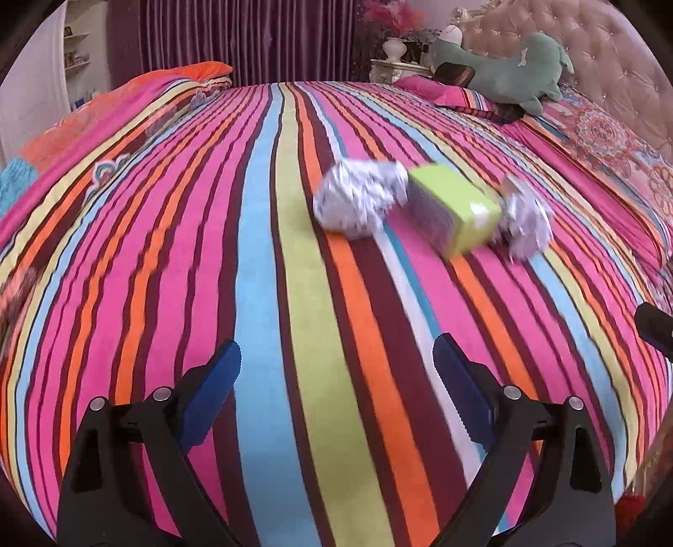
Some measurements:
In this photo, of point (290, 340) and point (332, 423), the one closer to the camera is point (332, 423).
The distance between the lens and point (136, 200) is 10.1 in.
In camera coordinates, point (214, 111) has a depth of 22.4 in.
In this image, the depth of point (136, 319) is roughly 6.0 in.
Between point (430, 281) and point (219, 331), the object deeper in the scene is point (430, 281).
The direct distance between point (290, 340) and point (219, 331) works out to 1.9 in.
